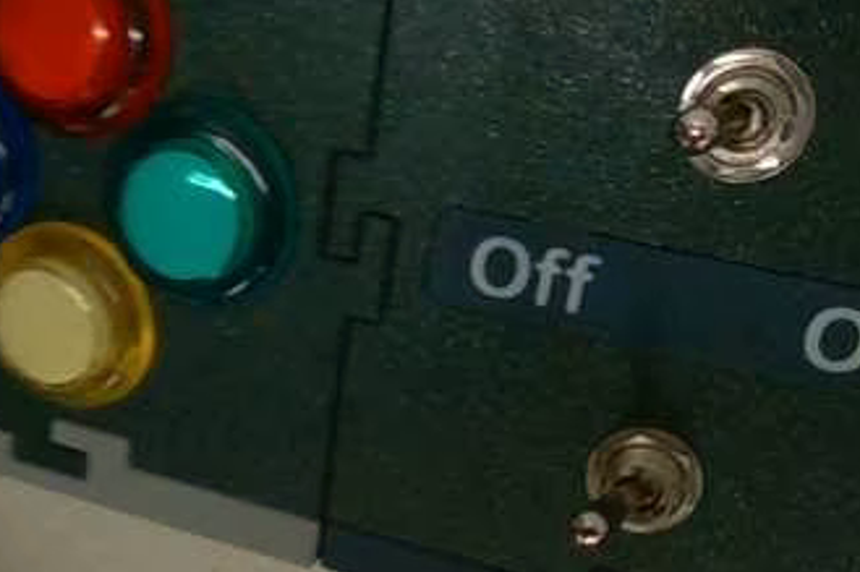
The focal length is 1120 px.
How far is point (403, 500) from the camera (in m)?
0.186
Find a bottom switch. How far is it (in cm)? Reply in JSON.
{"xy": [633, 487], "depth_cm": 16.7}
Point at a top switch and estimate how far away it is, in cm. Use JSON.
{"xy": [743, 111], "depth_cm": 14.4}
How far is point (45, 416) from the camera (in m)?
0.207
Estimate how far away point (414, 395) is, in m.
0.178
